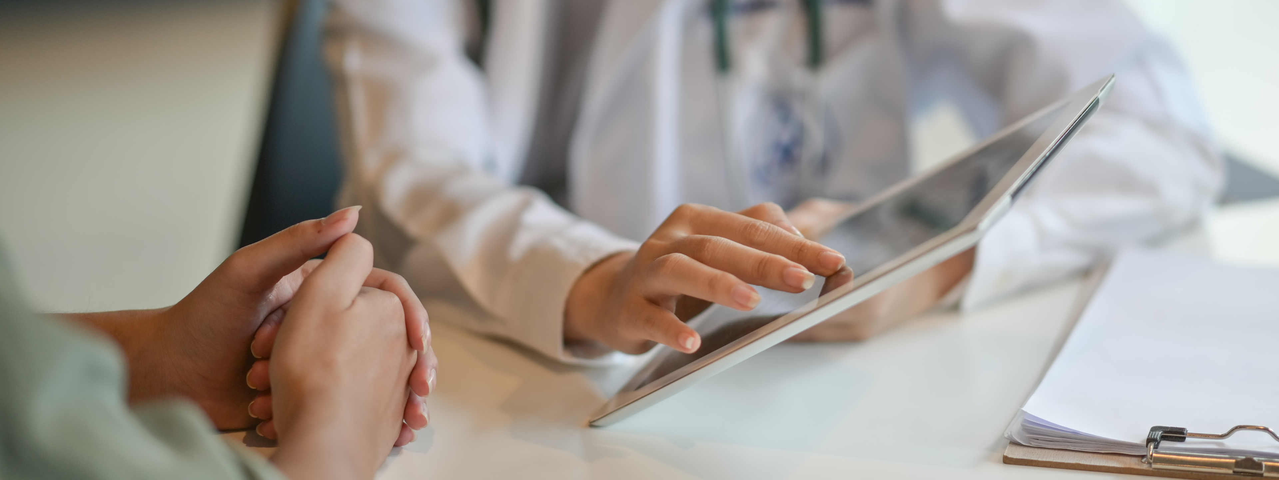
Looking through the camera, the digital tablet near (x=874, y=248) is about 48 cm away.
